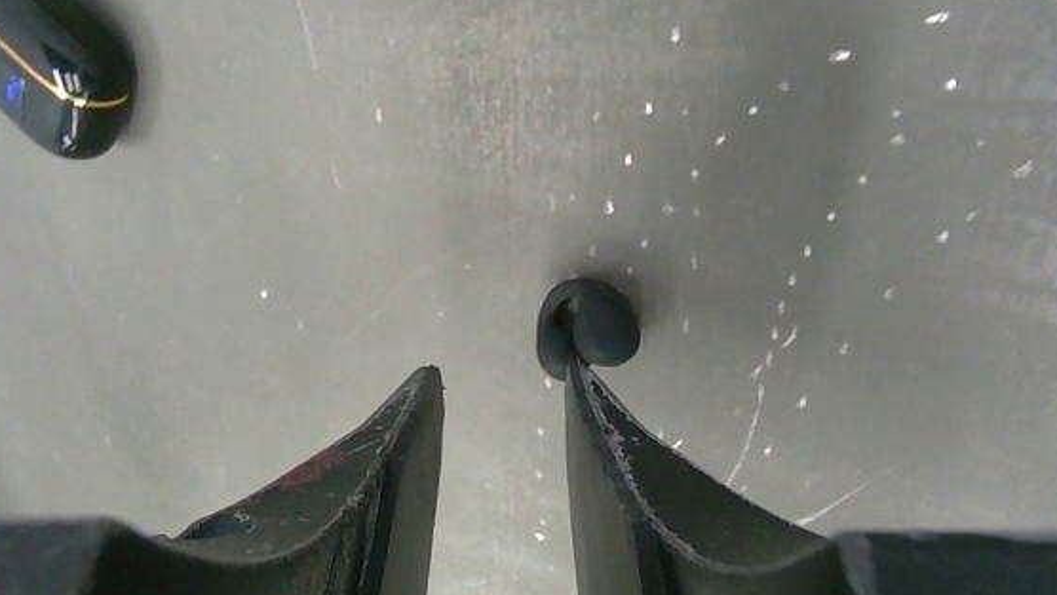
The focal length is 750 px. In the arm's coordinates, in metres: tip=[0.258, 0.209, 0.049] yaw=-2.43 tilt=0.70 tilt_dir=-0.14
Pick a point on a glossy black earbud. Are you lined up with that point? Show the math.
Glossy black earbud: at (52, 65)
Spot straight below the gripper: (570, 331)
Gap right in the picture ~ -0.153 m
Gap up in the picture ~ 0.054 m
Picture right, in the arm's axes = (cos(yaw), sin(yaw)) = (cos(-2.43), sin(-2.43)) = (-0.757, -0.653)
Picture up, in the arm's axes = (-sin(yaw), cos(yaw)) = (0.653, -0.757)
Move = gap right * picture right + gap up * picture up = -0.153 * (-0.757, -0.653) + 0.054 * (0.653, -0.757) = (0.151, 0.059) m
Target = tip + move = (0.258, 0.209) + (0.151, 0.059) = (0.409, 0.268) m
Length of the move = sqrt(0.151**2 + 0.059**2) = 0.162 m
Lined up (within 0.02 m)? 0.162 >= 0.02, so no
